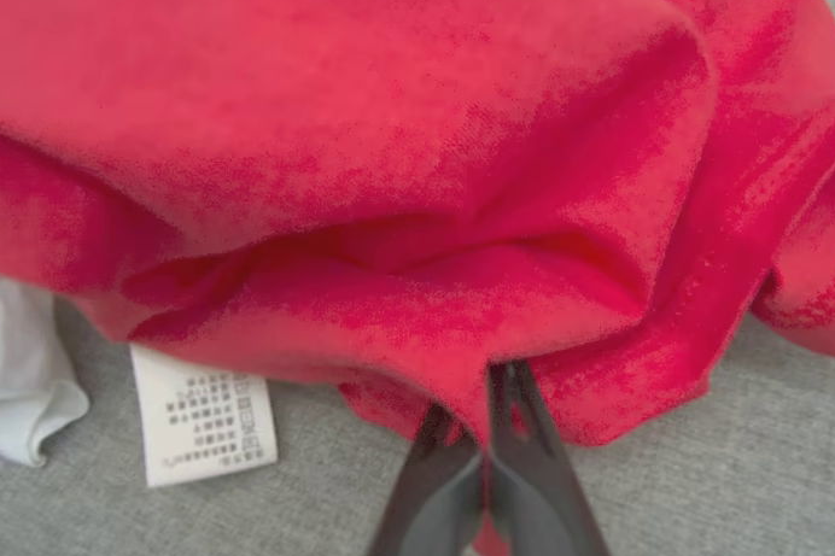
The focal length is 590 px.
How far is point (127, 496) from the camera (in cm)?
13.5
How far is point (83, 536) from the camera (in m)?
0.13
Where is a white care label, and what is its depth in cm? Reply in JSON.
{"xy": [203, 428], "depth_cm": 12.4}
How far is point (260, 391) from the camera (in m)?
0.13
